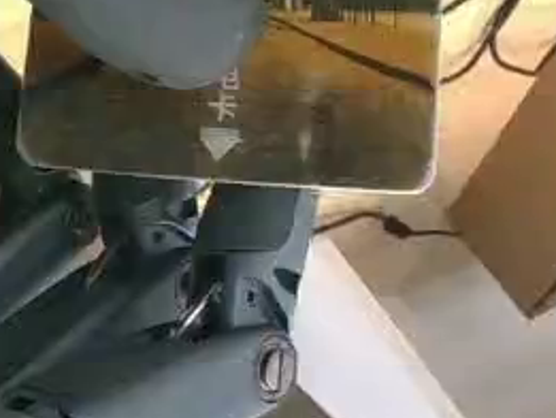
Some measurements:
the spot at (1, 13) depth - 15 in
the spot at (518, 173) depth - 30 in
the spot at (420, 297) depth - 38 in
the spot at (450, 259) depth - 37 in
